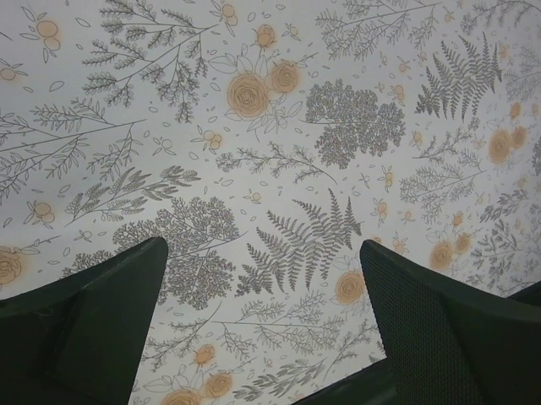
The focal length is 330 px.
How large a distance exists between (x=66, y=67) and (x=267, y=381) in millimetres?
347

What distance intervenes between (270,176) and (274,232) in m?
0.056

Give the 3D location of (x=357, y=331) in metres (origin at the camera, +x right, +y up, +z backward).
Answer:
(0.111, -0.150, -0.394)

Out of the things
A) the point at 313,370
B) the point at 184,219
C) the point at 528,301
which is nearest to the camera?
the point at 184,219

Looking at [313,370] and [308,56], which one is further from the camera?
[313,370]

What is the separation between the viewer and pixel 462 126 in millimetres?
413

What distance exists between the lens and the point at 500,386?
0.064 meters

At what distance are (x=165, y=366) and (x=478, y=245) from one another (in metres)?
0.434

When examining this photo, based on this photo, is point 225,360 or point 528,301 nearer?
point 225,360

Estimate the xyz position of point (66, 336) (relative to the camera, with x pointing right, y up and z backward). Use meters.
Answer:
(-0.046, -0.031, -0.077)

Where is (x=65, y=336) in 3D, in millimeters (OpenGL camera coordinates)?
(-46, -31, -77)

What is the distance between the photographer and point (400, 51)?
1.174ft

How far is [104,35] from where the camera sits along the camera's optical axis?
248 mm

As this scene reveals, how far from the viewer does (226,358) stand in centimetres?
33.0

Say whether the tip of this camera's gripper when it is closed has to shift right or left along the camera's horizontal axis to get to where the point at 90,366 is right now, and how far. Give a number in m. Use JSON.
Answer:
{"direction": "left", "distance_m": 0.045}

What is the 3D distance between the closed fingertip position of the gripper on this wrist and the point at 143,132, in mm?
173

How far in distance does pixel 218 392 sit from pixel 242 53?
328mm

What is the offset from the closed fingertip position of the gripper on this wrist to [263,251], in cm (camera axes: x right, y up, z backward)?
(0.1, -2.8, -17.9)

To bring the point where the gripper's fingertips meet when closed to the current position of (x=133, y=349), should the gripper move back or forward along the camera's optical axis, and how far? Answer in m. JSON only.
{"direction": "back", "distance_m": 0.033}

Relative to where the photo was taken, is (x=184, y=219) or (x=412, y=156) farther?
(x=412, y=156)

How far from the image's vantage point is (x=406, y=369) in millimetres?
102

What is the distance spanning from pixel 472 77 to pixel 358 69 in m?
0.176

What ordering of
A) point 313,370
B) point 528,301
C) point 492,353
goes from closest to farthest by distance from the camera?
point 492,353
point 313,370
point 528,301

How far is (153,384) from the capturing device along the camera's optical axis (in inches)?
12.00

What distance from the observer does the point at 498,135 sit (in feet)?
1.452

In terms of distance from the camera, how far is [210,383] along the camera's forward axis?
32.8cm

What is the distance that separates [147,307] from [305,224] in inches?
9.14
